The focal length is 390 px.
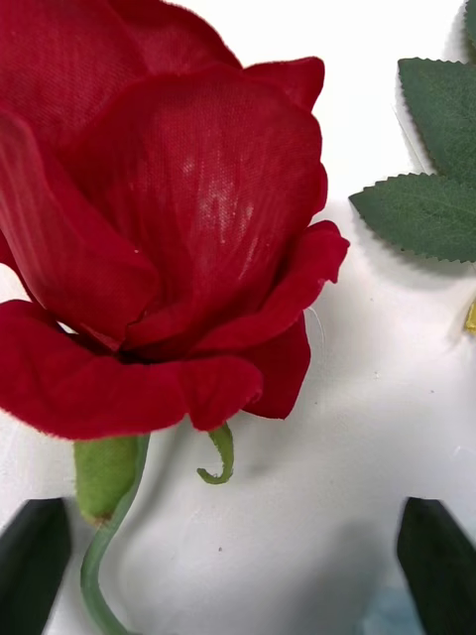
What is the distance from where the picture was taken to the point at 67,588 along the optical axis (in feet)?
0.347

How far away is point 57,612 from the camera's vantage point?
0.104 metres

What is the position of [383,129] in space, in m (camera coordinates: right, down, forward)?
(0.049, -0.063, 0.129)

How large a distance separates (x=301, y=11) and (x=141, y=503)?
16.6 centimetres

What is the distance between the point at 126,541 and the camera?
107 mm

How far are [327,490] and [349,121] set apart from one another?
0.118 m

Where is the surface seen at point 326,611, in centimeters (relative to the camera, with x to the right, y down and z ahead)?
(2.6, 8.5, 11.1)

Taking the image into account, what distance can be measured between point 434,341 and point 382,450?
0.038 metres

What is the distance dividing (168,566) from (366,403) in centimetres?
7.4

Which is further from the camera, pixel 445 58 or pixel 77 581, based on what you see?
pixel 445 58

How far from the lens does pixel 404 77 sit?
0.130 m

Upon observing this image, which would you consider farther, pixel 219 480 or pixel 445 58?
pixel 445 58

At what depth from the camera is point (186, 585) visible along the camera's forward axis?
0.353 feet

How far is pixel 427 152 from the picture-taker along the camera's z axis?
12.7 cm

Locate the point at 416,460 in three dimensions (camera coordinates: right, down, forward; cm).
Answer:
(5.5, 4.4, 11.8)

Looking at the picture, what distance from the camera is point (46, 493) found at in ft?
0.351

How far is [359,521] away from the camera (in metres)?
0.114

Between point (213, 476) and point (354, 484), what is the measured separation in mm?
42

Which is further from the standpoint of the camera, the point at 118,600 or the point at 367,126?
the point at 367,126

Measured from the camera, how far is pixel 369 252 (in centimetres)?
12.4

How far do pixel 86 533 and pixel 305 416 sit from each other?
0.231 ft
